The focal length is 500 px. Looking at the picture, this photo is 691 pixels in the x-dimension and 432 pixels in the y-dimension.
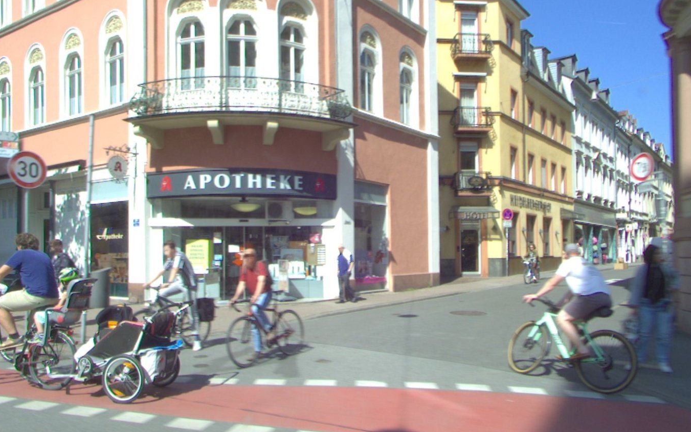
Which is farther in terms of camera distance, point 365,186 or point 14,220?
point 14,220

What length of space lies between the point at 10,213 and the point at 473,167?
75.9 feet

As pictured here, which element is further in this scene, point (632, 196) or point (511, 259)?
point (632, 196)

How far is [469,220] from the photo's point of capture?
25.4 meters

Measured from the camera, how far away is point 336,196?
15.6m

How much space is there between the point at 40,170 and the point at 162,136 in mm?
6177

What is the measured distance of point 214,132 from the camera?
13.6 meters

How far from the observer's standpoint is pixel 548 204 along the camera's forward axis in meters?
31.0

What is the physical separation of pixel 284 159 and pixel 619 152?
42.6 m

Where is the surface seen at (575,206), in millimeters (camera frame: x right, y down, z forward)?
(15676, -604, 35252)

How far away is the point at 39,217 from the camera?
727 inches

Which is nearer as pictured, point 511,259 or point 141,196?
point 141,196

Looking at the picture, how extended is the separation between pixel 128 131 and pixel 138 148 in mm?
874

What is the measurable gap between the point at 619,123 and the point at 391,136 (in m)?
38.9

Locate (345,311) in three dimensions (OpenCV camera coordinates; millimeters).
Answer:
(-11, 2391, 13016)

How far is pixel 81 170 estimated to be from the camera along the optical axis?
636 inches

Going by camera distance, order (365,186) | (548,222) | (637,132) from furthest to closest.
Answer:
(637,132) > (548,222) > (365,186)

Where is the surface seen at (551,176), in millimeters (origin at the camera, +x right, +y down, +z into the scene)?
(12718, -2316, 31874)

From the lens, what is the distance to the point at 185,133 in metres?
14.2

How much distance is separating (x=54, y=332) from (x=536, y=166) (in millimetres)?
28540

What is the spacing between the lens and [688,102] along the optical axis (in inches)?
374

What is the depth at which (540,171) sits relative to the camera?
30281 millimetres

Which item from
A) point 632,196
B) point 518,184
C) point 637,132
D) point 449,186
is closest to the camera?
point 449,186
